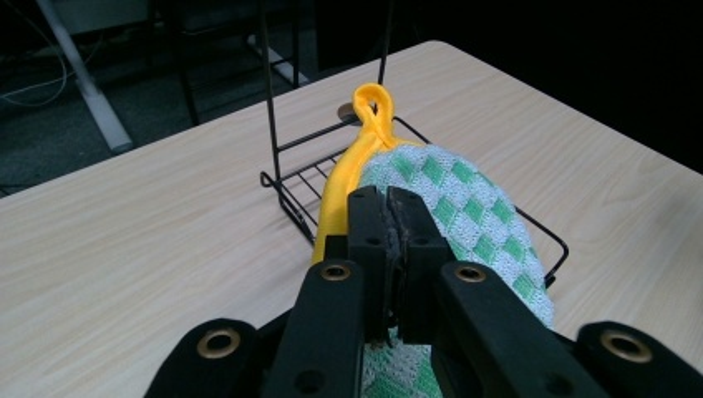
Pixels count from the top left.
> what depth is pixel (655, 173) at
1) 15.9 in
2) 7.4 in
1
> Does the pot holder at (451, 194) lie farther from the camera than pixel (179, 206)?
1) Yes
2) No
2
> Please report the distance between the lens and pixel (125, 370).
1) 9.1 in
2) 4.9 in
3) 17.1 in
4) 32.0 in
1
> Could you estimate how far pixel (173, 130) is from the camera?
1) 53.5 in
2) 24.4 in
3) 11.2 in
1
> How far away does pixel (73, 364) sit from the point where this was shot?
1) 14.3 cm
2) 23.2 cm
2
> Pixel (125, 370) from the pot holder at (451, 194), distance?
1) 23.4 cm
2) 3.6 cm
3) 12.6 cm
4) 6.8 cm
1
